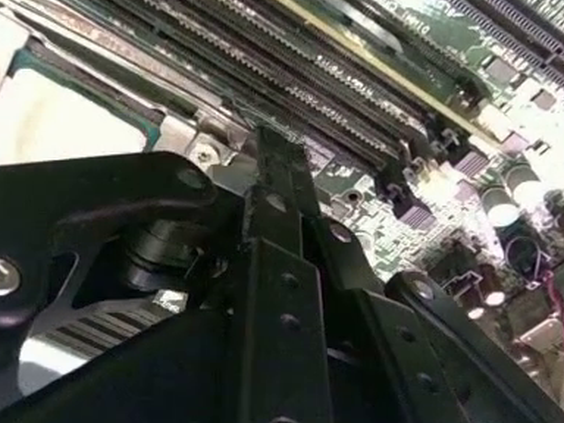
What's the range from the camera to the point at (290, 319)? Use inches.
3.3 inches
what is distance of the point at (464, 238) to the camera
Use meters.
0.186 meters
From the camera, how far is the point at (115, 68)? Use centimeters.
14.8 centimeters
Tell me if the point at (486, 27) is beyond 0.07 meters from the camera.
yep
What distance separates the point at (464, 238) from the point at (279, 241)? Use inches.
3.8 inches
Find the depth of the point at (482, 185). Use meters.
0.173 meters
